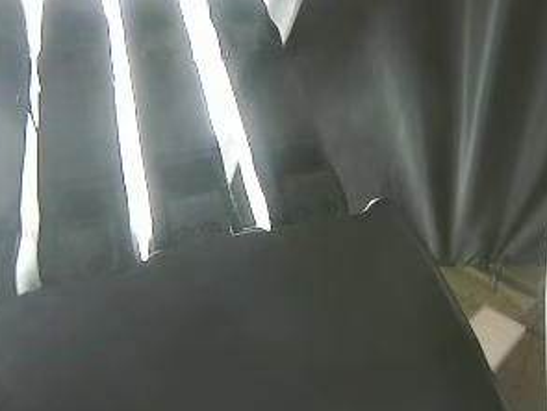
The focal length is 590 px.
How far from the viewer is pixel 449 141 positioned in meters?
0.855

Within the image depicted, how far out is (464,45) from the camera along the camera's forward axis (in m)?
0.759

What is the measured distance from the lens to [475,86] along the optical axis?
0.793m

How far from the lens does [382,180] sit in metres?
0.905

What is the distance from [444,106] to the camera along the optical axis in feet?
2.677
